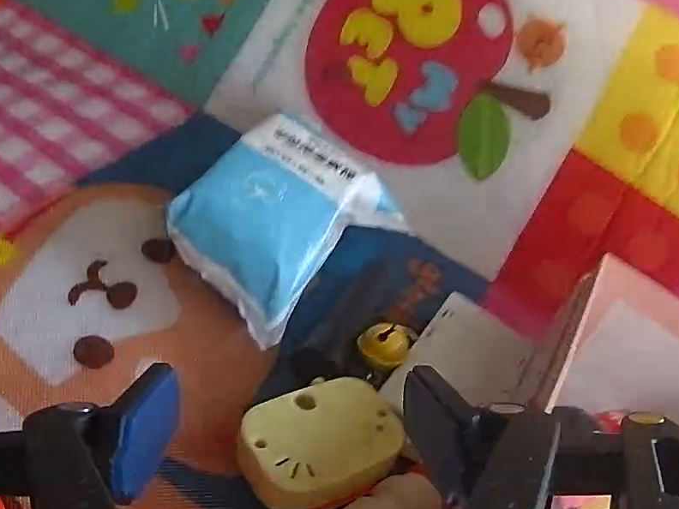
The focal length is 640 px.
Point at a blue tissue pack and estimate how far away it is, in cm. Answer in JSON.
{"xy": [271, 231], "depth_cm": 26.3}
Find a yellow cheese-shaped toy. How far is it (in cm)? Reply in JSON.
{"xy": [320, 440], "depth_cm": 20.5}
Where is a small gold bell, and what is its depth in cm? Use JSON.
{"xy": [384, 344], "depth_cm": 25.6}
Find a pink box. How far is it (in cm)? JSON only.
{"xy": [675, 343], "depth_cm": 24.5}
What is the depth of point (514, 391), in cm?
24.7
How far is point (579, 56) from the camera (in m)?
0.318
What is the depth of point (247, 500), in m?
0.211
